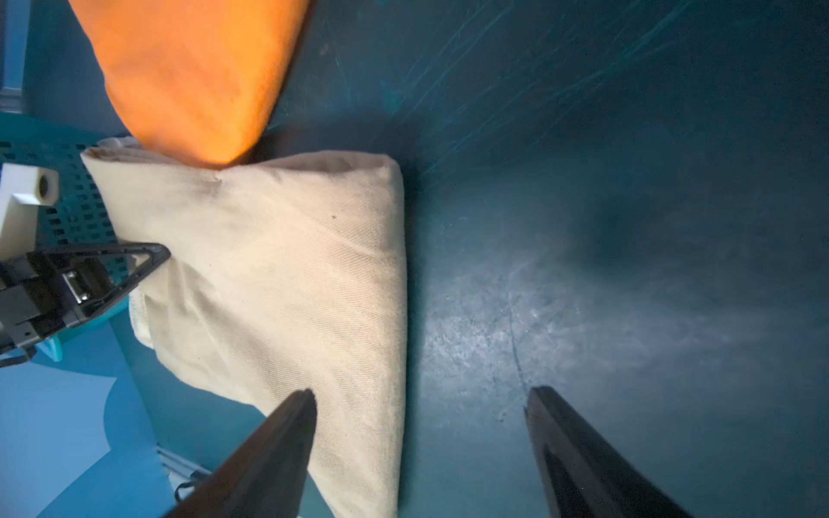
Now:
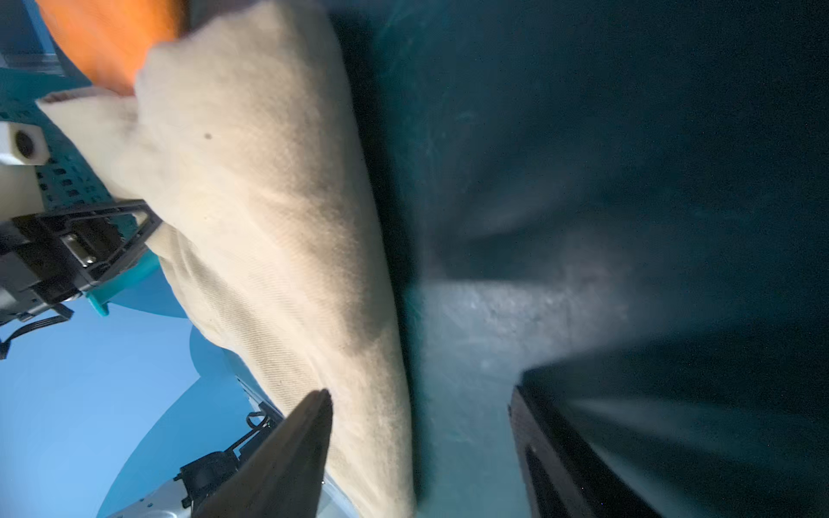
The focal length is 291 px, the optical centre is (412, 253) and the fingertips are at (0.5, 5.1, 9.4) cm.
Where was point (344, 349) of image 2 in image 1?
[378, 349]
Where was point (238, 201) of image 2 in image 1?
[319, 250]
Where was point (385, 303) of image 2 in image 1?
[405, 319]
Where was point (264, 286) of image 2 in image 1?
[303, 313]
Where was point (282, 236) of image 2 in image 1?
[360, 272]
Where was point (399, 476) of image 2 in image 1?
[394, 464]
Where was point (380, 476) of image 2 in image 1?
[381, 463]
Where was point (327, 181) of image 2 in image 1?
[392, 244]
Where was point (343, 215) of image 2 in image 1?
[395, 262]
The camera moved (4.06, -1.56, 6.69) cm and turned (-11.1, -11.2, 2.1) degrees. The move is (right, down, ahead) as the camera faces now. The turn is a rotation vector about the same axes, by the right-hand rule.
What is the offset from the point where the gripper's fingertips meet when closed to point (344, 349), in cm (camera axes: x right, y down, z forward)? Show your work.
Same point in image 1: (378, 349)
Lens distortion: small
With the camera's turn undone = (378, 349) rotated by (11.1, 11.2, -2.1) degrees = (438, 289)
Disparity in x = 438 − 344 = 94 px
Pixels from centre = 438 − 412 = 26 px
Depth = (focal length × move right − pixels from centre × move ahead) / disparity = (291 × 4.06 − 26 × 6.69) / 94 = (1181.46 − 173.94) / 94 = 1007.52 / 94 = 10.7 cm
Right of the camera ≈ -2.5 cm
Down from the camera ≈ 3.3 cm
Offset = (right, down, depth) − fingertips = (-2.5, 3.3, 10.7) − (0.5, 5.1, 9.4) = (-3.0, -1.8, 1.3) cm
Between the fingers? no
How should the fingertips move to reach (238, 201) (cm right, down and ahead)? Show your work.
Same point in image 1: (319, 250)
Lens distortion: small
With the camera's turn undone = (319, 250) rotated by (11.1, 11.2, -2.1) degrees = (377, 196)
Disparity in x = 377 − 238 = 139 px
Pixels from centre = 377 − 412 = -35 px
Depth = (focal length × move right − pixels from centre × move ahead) / disparity = (291 × 4.06 − (-35) × 6.69) / 139 = (1181.46 − (-234.15)) / 139 = 1415.61 / 139 = 10.2 cm
Right of the camera = (x − centre x) × depth / focal length = (238 − 412) × 10.2 / 291 = -6.1 cm
Down from the camera = (y − centre y) × depth / focal length = (201 − 253) × 10.2 / 291 = -1.8 cm
Offset = (right, down, depth) − fingertips = (-6.1, -1.8, 10.2) − (0.5, 5.1, 9.4) = (-6.6, -6.9, 0.8) cm
Between the fingers? no
